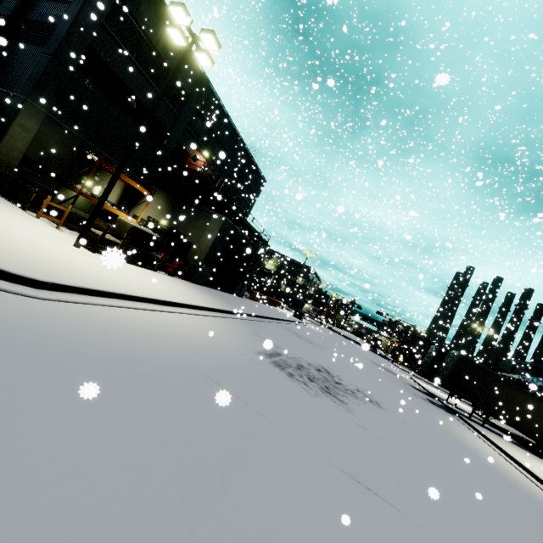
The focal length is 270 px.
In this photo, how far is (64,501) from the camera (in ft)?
7.03

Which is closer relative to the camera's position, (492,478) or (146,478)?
(146,478)

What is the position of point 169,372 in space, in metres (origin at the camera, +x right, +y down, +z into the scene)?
(-1.89, 1.87, 5.02)

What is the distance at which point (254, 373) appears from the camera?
7.37m

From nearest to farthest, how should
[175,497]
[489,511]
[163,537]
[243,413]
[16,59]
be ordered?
[163,537] → [175,497] → [243,413] → [489,511] → [16,59]

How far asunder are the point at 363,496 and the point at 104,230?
11.9 metres

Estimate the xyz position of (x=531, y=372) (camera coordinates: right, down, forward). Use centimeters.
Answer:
(6753, 2633, 7050)

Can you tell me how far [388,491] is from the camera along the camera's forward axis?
15.7ft

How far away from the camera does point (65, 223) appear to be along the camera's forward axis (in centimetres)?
1530

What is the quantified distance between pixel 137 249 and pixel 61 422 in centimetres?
1166

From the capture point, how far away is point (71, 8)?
13906 mm

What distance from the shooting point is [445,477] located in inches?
271

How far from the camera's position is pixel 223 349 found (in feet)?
26.7

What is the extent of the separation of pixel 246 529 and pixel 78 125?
67.2 feet

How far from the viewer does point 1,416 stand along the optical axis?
257cm

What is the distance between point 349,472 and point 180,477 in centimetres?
327

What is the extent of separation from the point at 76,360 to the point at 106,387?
0.72 metres

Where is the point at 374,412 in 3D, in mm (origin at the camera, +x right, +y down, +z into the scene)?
(3681, 5045, 9695)

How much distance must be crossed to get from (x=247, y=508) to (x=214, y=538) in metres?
0.58

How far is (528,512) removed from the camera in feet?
24.3

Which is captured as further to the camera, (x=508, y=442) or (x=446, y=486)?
(x=508, y=442)

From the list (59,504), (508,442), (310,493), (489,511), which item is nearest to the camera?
(59,504)

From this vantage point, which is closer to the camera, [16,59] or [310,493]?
[310,493]
